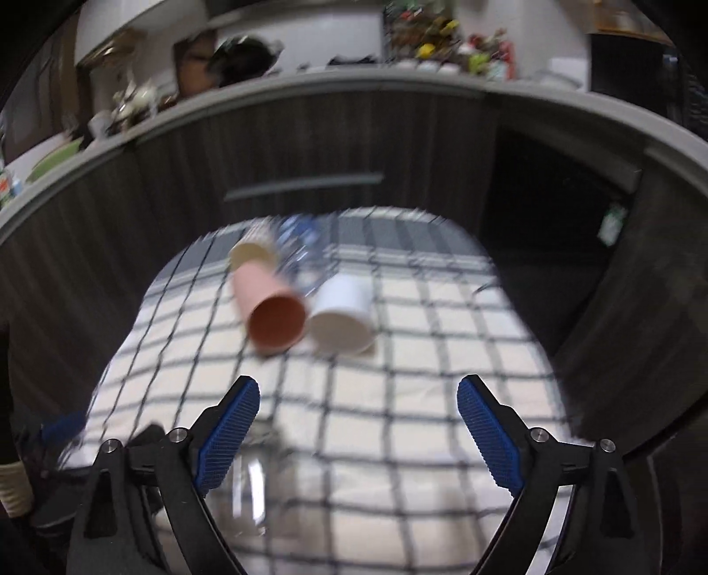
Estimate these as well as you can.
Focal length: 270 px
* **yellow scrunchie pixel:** can't see any yellow scrunchie
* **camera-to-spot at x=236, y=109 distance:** 25.8 inches
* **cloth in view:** Y
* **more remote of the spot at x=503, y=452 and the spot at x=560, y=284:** the spot at x=560, y=284
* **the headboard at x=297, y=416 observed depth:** not found
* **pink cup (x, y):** x=270, y=310
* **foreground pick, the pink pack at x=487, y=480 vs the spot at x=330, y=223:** not in frame
